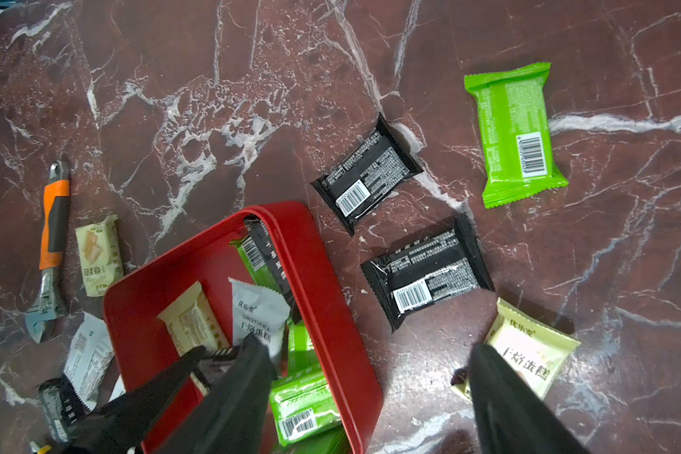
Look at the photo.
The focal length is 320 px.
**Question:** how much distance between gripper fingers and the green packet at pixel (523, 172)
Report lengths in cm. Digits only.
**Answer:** 16.5

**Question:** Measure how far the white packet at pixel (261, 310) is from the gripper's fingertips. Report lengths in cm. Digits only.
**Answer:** 18.2

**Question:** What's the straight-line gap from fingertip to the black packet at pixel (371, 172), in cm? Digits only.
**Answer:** 15.9

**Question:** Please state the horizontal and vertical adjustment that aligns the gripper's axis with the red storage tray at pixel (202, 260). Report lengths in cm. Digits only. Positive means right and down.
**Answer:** -16.3, 11.4

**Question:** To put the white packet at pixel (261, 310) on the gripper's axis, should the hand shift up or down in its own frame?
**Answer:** down

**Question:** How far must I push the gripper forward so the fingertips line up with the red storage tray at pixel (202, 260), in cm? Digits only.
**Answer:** 17.9

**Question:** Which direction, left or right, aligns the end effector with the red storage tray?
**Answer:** left

